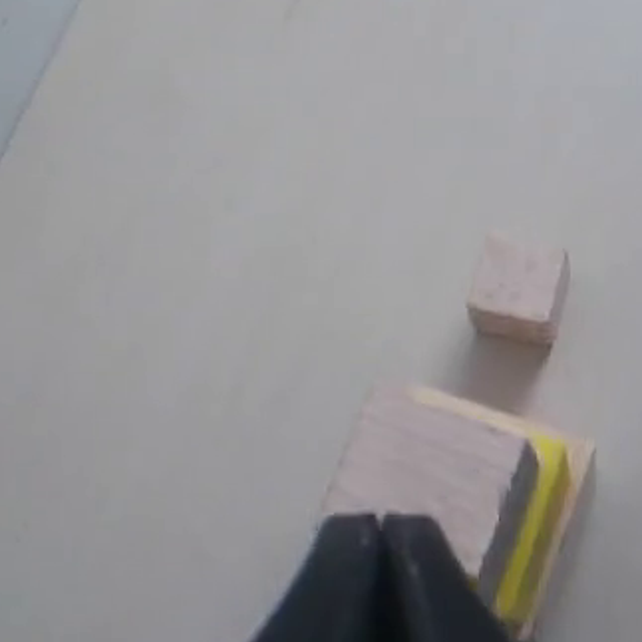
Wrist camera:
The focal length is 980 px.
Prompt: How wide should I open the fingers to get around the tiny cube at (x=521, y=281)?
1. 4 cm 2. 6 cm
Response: 1. 4 cm

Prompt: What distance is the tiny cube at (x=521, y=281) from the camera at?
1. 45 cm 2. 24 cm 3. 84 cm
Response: 1. 45 cm

